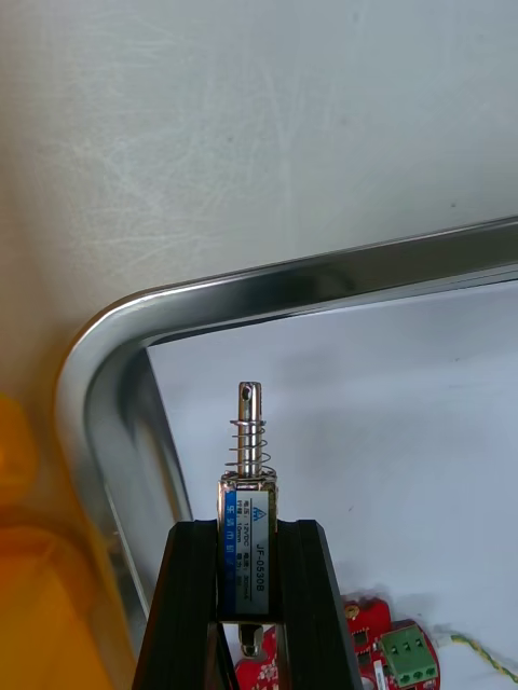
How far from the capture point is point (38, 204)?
13.5 centimetres

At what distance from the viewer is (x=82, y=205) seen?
0.135m

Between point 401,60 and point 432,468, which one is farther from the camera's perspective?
point 432,468

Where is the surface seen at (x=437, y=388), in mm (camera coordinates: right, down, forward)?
(66, 19, 149)

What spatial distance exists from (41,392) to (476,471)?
0.528 ft

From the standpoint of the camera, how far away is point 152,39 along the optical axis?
124mm

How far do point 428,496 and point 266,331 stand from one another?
89 millimetres

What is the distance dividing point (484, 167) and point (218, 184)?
84 millimetres

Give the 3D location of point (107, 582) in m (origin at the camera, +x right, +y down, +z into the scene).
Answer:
(-0.047, 0.083, 0.140)

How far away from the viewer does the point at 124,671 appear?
17.1cm

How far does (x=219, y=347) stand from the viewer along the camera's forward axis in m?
0.143

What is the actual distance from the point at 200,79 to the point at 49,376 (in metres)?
0.110

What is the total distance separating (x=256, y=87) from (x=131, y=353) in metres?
0.088

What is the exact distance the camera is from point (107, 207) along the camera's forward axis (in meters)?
0.135

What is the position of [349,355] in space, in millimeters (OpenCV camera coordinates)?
(34, 7, 145)

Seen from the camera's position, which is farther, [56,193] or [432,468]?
[432,468]

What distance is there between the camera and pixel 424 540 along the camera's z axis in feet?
0.536

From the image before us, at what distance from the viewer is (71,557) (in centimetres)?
15.5

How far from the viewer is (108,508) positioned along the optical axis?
0.432 ft

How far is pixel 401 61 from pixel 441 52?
0.040 ft
